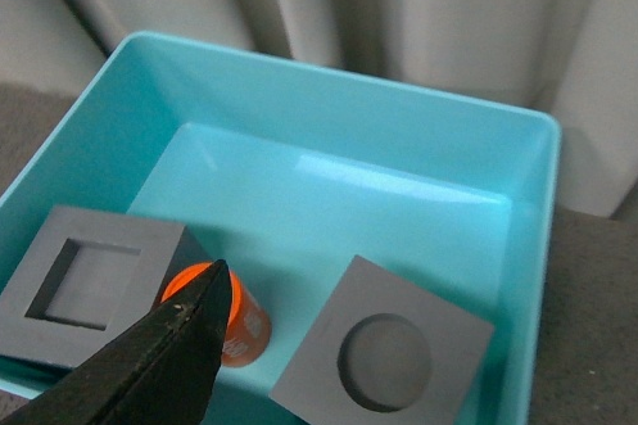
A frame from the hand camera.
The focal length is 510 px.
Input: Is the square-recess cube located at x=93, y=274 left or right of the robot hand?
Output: Left.
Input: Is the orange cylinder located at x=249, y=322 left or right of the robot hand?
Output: Left.
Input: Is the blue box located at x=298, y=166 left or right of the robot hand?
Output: Left.
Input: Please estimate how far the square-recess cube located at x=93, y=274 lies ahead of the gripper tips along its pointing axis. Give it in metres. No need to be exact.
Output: Around 0.16 m.
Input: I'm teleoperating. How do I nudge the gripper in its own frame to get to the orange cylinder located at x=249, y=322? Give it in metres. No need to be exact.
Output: 0.09 m to the left, 0.17 m down, 0.14 m forward.
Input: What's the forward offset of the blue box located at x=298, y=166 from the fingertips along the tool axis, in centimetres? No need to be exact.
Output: Around 30 cm.
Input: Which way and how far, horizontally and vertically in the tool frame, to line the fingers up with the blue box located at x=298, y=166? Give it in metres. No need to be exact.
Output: 0.09 m to the left, 0.15 m down.
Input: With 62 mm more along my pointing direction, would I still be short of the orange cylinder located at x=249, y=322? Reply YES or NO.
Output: YES.
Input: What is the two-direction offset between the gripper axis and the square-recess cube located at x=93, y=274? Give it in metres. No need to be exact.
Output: 0.19 m to the left, 0.15 m down.
